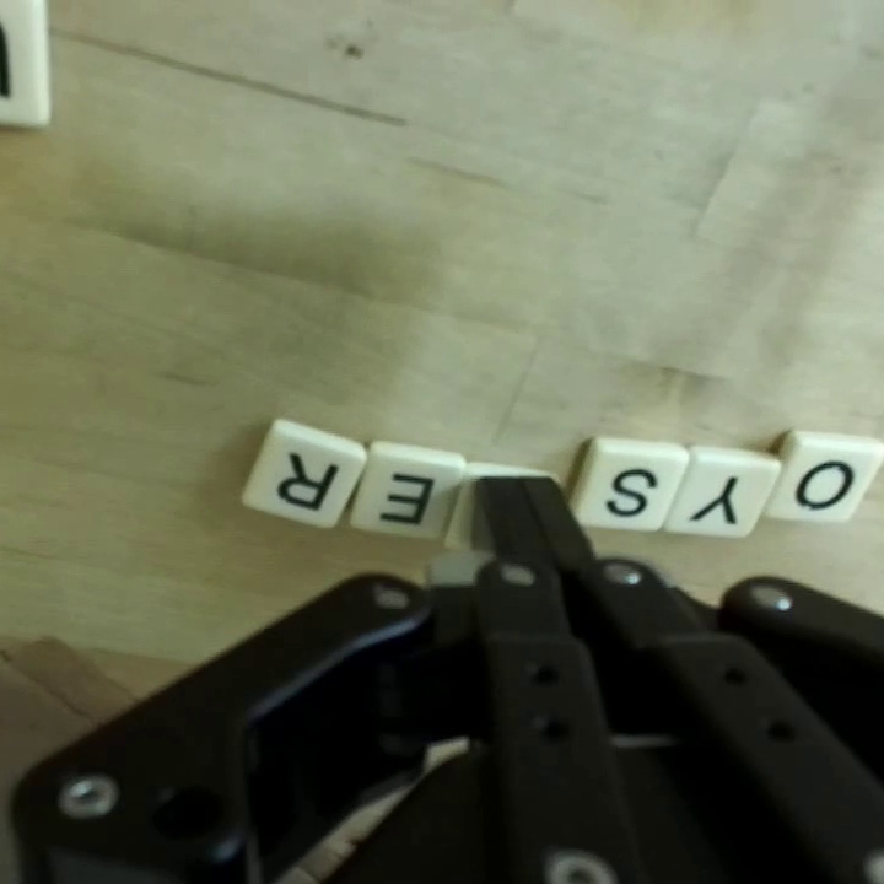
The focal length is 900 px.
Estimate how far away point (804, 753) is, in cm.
8.4
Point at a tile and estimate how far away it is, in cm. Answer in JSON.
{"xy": [307, 470], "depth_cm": 16.5}
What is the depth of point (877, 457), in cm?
17.4
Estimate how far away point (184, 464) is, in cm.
16.8
